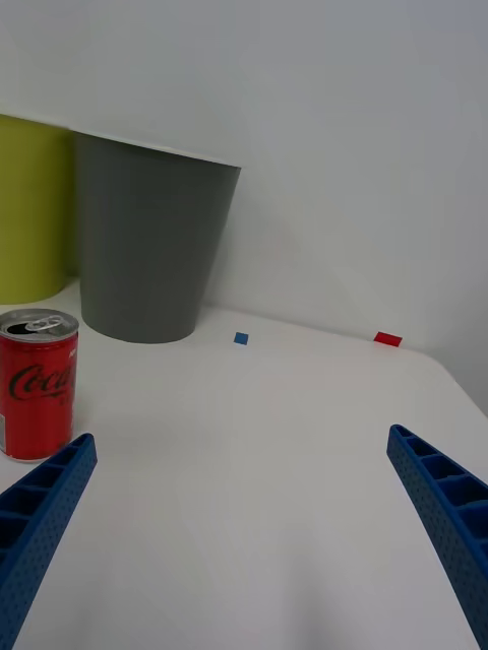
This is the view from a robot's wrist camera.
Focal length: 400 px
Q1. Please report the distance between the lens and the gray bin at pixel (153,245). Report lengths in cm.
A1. The gray bin at pixel (153,245) sits about 44.5 cm away.

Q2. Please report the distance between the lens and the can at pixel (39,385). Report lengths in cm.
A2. The can at pixel (39,385) sits about 26.3 cm away.

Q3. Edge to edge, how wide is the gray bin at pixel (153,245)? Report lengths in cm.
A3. Approximately 16.5 cm.

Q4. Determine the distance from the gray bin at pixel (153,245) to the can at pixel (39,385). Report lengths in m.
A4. 0.227 m

